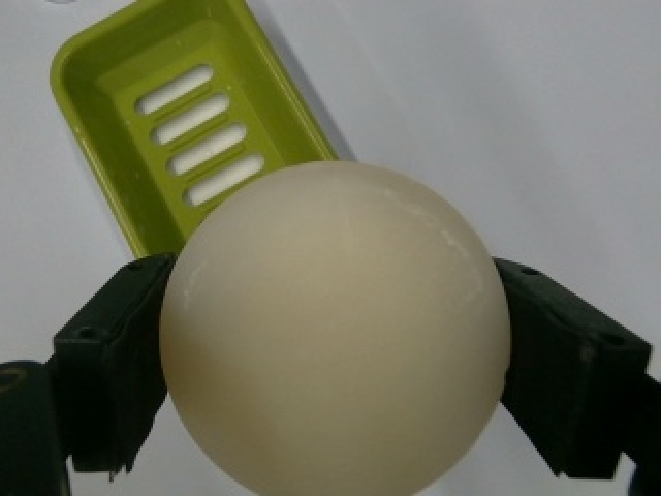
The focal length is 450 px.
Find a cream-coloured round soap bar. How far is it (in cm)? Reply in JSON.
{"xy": [333, 335], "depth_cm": 7.5}
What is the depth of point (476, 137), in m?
0.216
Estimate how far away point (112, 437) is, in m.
0.068
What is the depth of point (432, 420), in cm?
7.7
